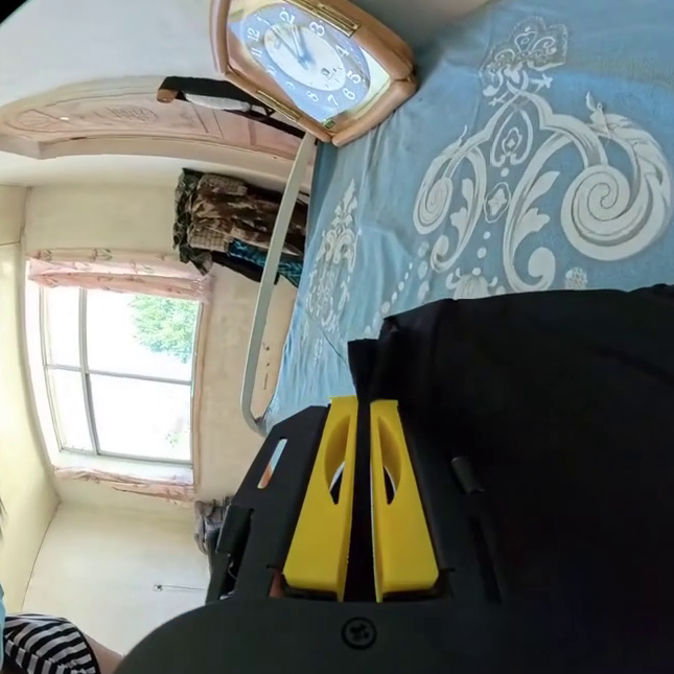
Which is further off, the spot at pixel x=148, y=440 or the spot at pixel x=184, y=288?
spot at pixel x=148, y=440
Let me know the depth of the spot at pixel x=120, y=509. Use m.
3.04
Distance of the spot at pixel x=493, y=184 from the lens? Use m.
0.21
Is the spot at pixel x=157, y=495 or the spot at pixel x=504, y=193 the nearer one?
spot at pixel x=504, y=193
